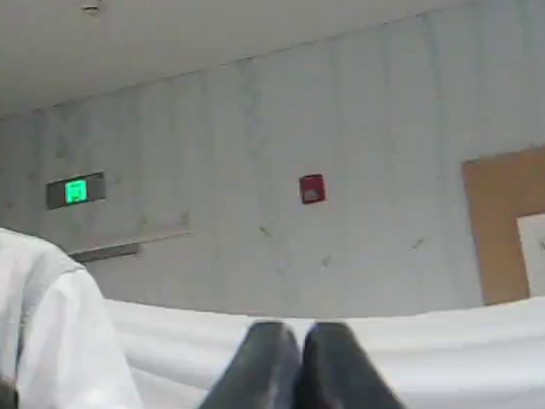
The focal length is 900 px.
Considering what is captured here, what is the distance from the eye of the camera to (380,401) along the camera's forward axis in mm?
93

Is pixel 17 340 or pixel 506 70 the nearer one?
pixel 17 340

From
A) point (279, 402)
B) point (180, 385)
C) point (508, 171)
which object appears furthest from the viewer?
point (508, 171)

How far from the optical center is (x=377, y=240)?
198.23 inches

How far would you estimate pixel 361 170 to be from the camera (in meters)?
5.131

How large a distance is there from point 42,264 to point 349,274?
4106 millimetres

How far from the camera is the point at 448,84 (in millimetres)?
4960

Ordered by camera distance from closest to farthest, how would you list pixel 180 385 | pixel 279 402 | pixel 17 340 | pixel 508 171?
pixel 279 402, pixel 17 340, pixel 180 385, pixel 508 171

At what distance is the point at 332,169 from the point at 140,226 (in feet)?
4.474

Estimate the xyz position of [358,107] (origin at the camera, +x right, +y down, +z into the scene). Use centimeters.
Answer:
(50.4, -56.8, 519.4)

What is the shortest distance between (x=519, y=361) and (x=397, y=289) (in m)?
3.791

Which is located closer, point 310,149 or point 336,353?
point 336,353

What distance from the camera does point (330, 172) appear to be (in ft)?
17.127

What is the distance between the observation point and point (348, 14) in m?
4.921

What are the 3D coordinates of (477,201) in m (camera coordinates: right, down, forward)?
(1.104, -0.019, 4.808)

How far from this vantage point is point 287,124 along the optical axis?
539.5 cm

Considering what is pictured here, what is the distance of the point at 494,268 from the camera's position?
15.569ft

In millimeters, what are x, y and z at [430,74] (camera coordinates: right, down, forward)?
(895, -734, 5012)

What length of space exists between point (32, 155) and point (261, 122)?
1.770m

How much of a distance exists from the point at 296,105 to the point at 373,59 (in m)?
0.543

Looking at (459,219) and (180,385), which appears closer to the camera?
(180,385)

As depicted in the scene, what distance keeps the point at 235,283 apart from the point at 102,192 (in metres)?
1.195

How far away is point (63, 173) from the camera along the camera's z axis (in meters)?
6.111
